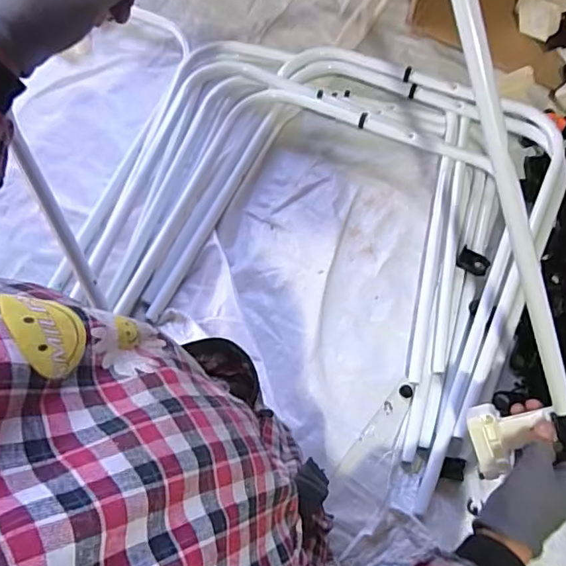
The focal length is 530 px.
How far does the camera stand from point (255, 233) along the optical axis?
29.01 inches

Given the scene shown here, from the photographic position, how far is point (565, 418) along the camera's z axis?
431 mm

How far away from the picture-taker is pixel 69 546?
15.6 centimetres

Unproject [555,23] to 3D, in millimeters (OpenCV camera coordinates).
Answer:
(420, -393, 819)

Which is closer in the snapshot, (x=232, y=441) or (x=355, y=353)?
(x=232, y=441)

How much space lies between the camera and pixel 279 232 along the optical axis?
2.409ft

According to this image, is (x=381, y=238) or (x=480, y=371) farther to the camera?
(x=381, y=238)

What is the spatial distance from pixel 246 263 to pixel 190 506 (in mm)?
523

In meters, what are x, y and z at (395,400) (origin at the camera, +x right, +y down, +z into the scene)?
(0.138, 0.145, 0.624)

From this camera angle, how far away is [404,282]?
27.21 inches

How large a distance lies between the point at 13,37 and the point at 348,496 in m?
0.508

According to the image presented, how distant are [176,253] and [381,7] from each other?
53.0cm

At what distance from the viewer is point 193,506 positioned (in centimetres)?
20.2

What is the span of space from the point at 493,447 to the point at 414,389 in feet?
0.519

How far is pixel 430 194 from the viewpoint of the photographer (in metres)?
0.756

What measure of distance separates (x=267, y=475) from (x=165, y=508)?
0.071m

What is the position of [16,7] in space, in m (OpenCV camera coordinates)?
(-0.176, -0.181, 0.393)

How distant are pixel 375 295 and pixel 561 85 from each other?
1.399 feet

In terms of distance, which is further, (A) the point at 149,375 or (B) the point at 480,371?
(B) the point at 480,371

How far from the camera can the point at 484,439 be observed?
462 mm

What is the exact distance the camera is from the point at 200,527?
7.79 inches

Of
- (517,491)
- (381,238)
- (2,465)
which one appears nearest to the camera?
(2,465)

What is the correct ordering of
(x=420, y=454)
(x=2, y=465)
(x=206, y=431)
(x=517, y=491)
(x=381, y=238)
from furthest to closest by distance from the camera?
(x=381, y=238) → (x=420, y=454) → (x=517, y=491) → (x=206, y=431) → (x=2, y=465)
